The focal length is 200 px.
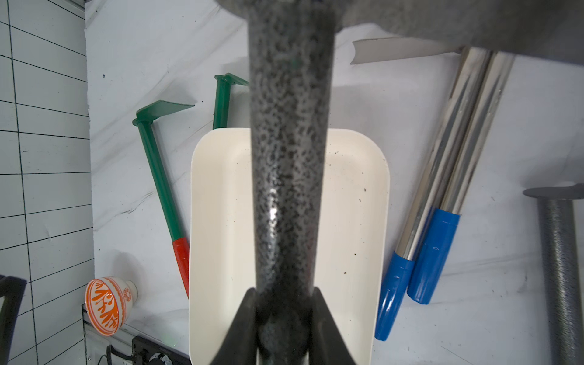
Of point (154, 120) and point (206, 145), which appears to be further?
point (154, 120)

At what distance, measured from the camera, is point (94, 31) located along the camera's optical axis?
1.534ft

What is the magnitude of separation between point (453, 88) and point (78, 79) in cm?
75.0

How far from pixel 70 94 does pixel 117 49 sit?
0.168m

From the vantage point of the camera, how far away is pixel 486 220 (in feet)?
0.794

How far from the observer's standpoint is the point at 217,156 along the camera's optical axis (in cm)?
32.0

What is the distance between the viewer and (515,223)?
0.765 feet

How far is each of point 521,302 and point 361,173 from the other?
0.223 m

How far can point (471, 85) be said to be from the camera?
0.730 ft

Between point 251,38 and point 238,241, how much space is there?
12.96 inches

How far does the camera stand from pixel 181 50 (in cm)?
38.4

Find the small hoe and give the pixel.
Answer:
(289, 158)

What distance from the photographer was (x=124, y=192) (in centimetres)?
45.5

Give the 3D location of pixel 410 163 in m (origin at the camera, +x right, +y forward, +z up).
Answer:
(0.163, 0.264, 0.023)

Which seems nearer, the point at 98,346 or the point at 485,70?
the point at 485,70

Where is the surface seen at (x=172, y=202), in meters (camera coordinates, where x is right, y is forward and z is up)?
(-0.216, 0.395, -0.036)

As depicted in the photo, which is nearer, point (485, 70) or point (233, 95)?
point (485, 70)

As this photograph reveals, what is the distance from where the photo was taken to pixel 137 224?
44.5cm
